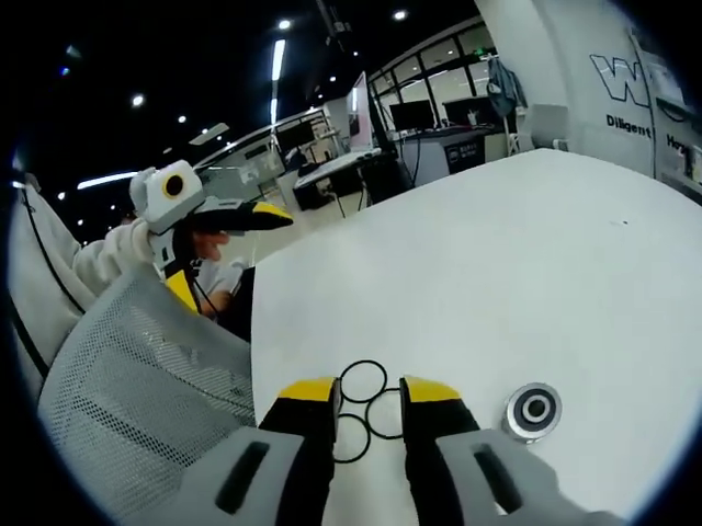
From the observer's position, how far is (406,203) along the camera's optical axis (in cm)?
50.9

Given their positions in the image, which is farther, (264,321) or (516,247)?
(264,321)

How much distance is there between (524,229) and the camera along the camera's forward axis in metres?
0.28

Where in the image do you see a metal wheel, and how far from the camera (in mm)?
(534, 409), 97 mm

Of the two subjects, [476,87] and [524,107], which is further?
[476,87]

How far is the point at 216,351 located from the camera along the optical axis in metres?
0.23

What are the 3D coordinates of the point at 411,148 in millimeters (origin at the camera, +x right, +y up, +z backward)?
(495, 1199, -2053)

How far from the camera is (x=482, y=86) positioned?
2.22 metres

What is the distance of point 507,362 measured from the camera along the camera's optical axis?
15.1 centimetres

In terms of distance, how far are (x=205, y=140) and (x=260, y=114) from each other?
4.517 feet

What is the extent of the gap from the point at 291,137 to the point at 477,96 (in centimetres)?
285.6

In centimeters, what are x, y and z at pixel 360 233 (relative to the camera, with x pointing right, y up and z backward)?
(-0.3, 6.7, -44.2)

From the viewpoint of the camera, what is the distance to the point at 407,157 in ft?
7.17

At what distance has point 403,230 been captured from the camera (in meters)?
0.40

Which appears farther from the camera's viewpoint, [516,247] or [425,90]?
[425,90]

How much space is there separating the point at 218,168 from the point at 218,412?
20.106ft

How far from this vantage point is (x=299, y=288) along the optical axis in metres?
0.35

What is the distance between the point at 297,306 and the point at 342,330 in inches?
3.72
